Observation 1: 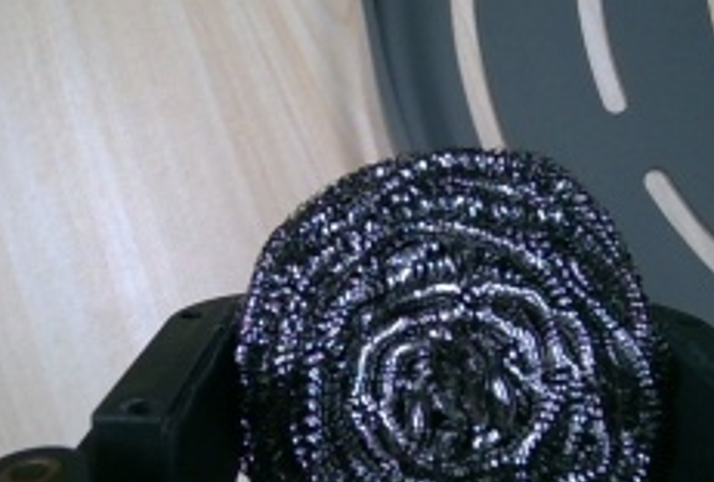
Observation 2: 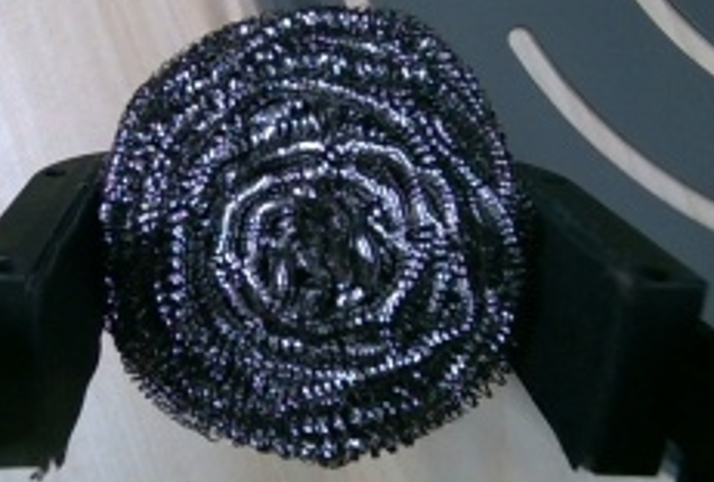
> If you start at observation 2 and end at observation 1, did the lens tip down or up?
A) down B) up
B)
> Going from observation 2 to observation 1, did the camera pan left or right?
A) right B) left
B)
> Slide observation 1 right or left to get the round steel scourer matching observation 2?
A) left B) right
A)
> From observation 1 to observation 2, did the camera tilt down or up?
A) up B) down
B)
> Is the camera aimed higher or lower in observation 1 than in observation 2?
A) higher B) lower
A)
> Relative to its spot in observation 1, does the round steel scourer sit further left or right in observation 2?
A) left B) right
A)
